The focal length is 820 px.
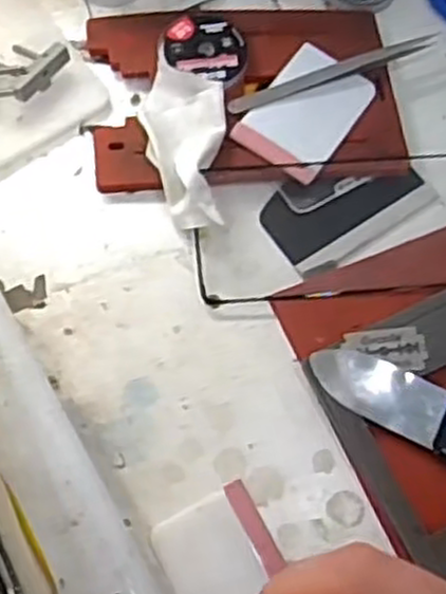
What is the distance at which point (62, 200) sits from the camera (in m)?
0.43

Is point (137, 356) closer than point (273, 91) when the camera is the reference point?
Yes

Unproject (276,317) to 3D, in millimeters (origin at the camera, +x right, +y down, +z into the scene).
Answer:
(27, 10, 414)

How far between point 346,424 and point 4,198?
0.21 m

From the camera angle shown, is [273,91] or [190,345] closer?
[190,345]

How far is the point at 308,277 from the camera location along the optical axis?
0.42 meters

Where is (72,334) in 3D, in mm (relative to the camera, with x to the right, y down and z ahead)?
(-74, 18, 399)

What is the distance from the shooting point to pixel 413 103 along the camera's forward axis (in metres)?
0.47

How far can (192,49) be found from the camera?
1.469ft

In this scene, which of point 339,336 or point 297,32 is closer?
point 339,336

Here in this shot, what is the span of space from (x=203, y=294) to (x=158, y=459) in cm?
8.5

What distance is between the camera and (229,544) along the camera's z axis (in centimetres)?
36.9

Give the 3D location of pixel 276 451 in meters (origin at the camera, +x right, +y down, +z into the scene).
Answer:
(0.025, 0.073, 0.388)

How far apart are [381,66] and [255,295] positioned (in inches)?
6.23

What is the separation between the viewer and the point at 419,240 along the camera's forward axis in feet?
1.43

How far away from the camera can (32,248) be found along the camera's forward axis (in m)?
0.41

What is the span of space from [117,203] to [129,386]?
100mm

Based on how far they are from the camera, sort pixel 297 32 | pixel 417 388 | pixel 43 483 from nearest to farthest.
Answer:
pixel 43 483 → pixel 417 388 → pixel 297 32

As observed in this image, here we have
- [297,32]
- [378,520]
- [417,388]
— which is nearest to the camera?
[378,520]

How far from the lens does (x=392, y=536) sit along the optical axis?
0.38 m

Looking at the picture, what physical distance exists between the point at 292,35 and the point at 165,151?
0.372 ft

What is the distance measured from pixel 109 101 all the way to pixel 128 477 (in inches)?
8.05

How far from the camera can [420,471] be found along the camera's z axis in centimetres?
38.3
